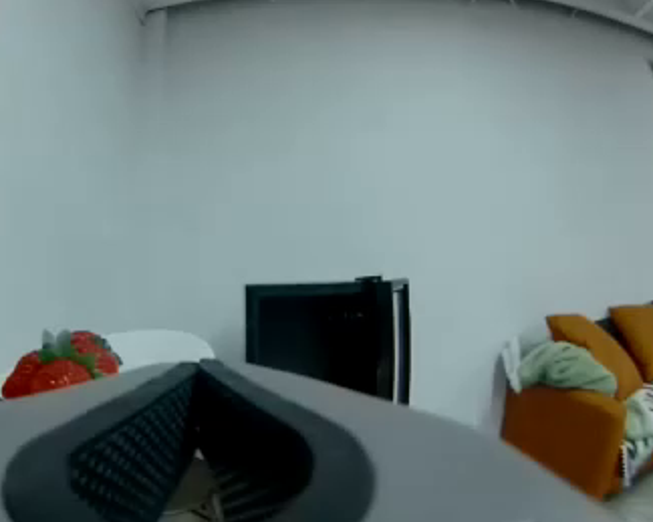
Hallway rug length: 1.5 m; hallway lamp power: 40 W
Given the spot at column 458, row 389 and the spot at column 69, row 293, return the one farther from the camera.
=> spot at column 458, row 389
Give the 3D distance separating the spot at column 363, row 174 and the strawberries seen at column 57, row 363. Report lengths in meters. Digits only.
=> 1.52
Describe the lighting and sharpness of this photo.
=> The light is soft and even with a cool tint, and the image is slightly blurry.
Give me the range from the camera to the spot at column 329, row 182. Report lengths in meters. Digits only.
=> 1.49
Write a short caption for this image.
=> Strawberries on a table near an orange sofa
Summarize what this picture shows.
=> A gray table with red strawberries and a dark gripper in the foreground stands in a pale-walled room with a black, open-fronted box-like object behind it and an orange sofa with cushions and a green blanket on the right.
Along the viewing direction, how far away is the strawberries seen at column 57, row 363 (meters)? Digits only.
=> 0.12
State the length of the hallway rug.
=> 1.5 m
